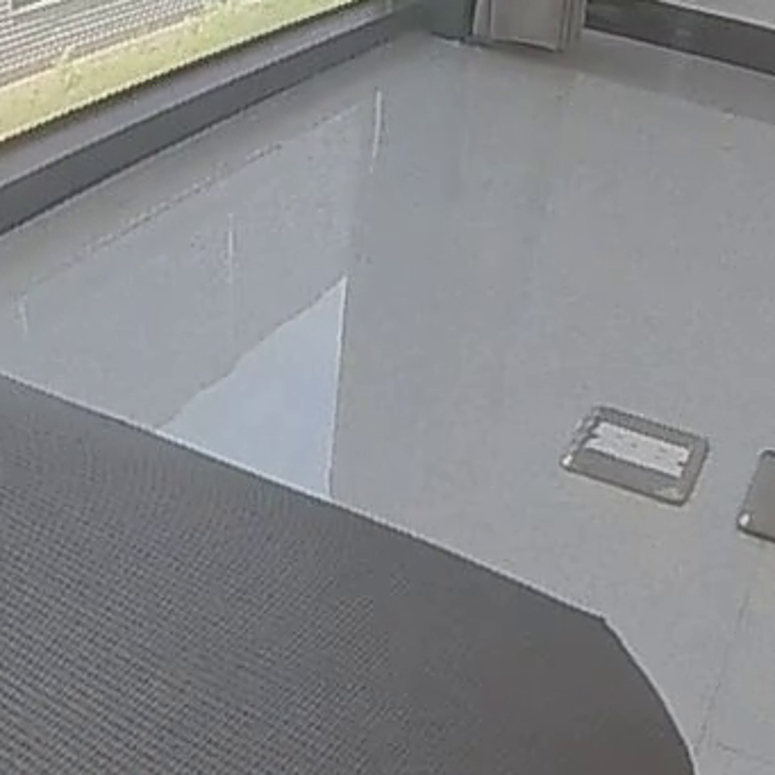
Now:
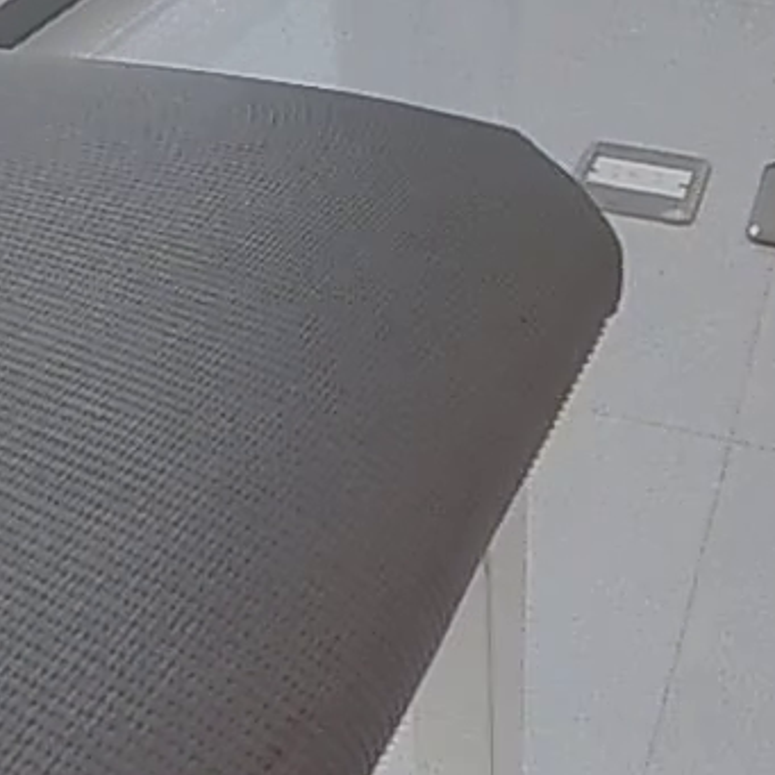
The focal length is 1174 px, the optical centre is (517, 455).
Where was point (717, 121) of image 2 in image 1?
[718, 399]
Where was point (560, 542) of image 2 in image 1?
out of view
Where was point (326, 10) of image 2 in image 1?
[349, 221]
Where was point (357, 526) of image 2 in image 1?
out of view
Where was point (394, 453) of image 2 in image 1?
out of view
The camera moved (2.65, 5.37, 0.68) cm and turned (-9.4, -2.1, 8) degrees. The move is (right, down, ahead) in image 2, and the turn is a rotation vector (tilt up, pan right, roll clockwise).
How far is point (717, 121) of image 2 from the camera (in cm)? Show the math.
In image 1: (718, 399)
Lens distortion: too large to triangulate
Depth ≈ 114.0 cm
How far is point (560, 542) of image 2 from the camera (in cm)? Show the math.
In image 1: out of view, so can't triangulate
Depth ≈ 73.6 cm
